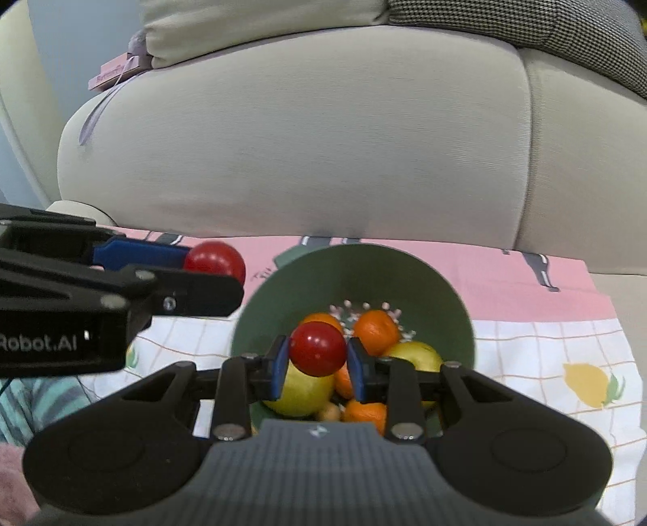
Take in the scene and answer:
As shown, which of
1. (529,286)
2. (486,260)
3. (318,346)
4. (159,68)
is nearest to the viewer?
(318,346)

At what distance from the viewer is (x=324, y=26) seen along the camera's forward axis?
0.325 meters

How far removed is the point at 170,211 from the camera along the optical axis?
1.546ft

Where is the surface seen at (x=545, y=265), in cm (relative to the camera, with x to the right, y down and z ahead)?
(30.0, -0.9, 32.4)

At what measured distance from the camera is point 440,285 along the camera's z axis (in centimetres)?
24.5

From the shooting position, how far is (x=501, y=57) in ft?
0.869

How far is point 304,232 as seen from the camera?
0.426 meters

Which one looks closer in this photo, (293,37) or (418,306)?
(418,306)

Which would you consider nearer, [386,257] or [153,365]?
[386,257]

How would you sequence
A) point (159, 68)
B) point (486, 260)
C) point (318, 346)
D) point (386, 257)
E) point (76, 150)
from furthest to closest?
point (76, 150) → point (159, 68) → point (486, 260) → point (386, 257) → point (318, 346)

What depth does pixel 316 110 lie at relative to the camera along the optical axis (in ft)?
1.129

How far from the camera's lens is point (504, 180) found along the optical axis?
12.64 inches

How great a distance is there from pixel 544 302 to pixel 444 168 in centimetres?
20.1

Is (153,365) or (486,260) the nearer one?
(153,365)

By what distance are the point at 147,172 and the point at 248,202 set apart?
20.3 centimetres

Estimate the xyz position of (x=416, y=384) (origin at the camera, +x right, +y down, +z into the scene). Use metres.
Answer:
(0.029, 0.033, 0.084)

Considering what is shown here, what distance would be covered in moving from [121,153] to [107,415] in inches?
21.98

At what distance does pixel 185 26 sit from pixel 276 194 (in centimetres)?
32.6

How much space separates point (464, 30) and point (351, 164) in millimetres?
260

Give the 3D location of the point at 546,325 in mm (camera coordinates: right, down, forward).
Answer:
(250, 58, 264)

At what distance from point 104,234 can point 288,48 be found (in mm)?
354

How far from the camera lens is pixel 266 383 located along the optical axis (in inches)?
3.81

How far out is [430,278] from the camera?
0.253m
